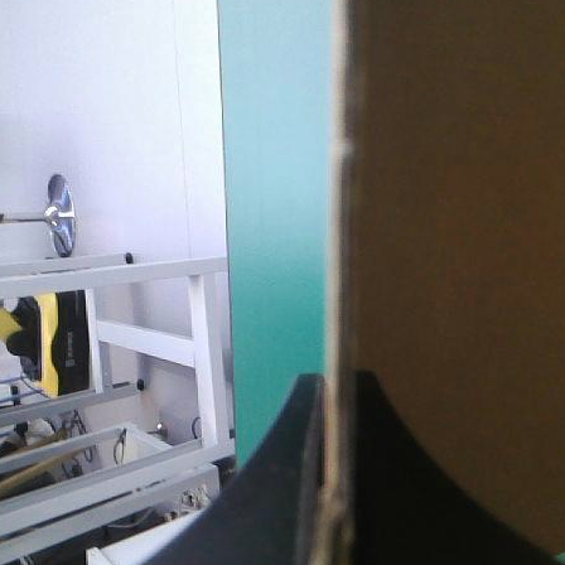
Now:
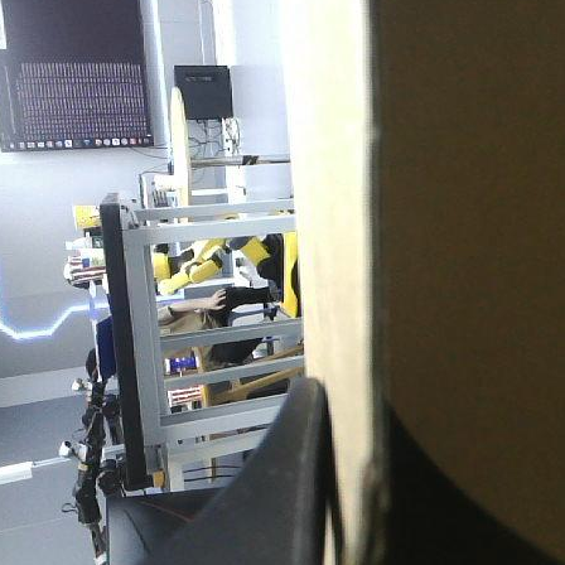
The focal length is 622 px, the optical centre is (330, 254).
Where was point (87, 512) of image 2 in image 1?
out of view
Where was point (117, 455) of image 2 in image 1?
out of view
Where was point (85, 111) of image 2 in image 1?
out of view
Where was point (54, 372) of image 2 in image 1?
out of view
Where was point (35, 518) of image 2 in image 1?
out of view
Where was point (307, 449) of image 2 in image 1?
on the gripper
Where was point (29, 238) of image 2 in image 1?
out of view
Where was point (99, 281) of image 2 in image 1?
out of view
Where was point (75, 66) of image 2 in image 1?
out of view
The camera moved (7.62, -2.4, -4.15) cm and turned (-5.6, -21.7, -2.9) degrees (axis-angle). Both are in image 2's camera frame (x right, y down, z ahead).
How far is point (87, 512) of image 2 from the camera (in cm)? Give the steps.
In image 1: out of view, so can't triangulate
Depth by eye ≈ 218.6 cm
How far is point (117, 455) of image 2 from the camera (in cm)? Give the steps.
In image 1: out of view, so can't triangulate
Depth by eye ≈ 228.8 cm
